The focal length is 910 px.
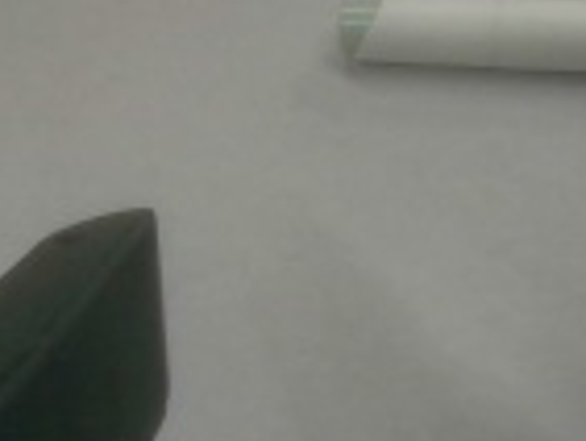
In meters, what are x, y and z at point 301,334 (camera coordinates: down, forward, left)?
(0.018, 0.143, -0.002)

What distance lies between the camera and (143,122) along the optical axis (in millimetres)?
170

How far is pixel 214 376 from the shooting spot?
0.142 m

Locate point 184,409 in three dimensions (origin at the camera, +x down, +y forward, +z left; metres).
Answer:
(0.028, 0.140, 0.016)

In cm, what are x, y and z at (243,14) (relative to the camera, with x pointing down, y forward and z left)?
(-4.1, 18.1, 0.9)

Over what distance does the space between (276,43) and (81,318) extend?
0.107 meters

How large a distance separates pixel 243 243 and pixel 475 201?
0.040 meters

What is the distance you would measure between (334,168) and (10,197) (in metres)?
0.058

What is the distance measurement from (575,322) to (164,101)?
3.35 inches

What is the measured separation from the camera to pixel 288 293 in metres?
0.147

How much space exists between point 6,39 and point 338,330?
9.5 cm

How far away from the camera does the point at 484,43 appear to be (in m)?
0.157

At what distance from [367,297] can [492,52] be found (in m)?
0.050

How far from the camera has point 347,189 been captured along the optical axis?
0.156 meters

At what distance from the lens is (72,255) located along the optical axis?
88 mm

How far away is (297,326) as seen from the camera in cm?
14.4

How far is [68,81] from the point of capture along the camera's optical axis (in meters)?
0.179

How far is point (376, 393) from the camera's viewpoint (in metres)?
0.136
